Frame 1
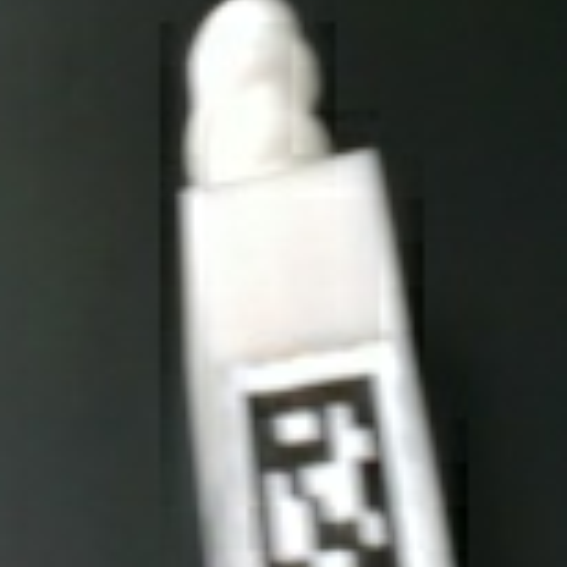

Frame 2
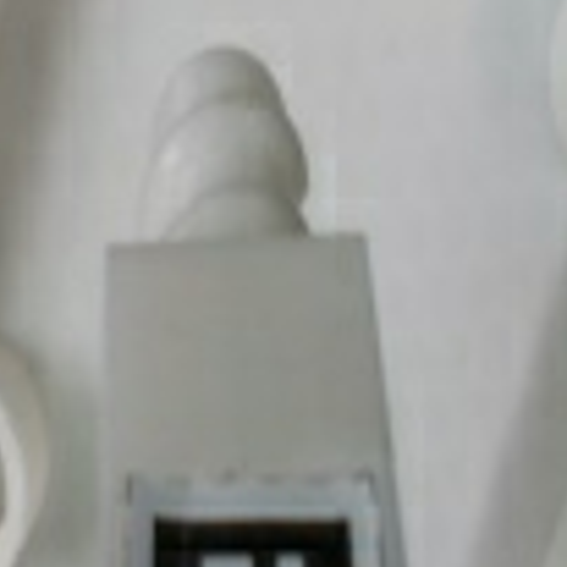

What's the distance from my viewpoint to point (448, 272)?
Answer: 22.1 centimeters
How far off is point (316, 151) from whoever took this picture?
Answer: 21.7 centimeters
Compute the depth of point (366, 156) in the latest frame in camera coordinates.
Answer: 21.8 centimeters
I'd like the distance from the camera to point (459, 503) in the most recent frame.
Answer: 22.6 centimeters
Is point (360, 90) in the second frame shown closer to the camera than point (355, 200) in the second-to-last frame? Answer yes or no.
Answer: no
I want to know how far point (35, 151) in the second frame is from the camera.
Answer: 21.3 centimeters
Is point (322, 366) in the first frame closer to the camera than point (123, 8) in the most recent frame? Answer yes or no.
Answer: yes
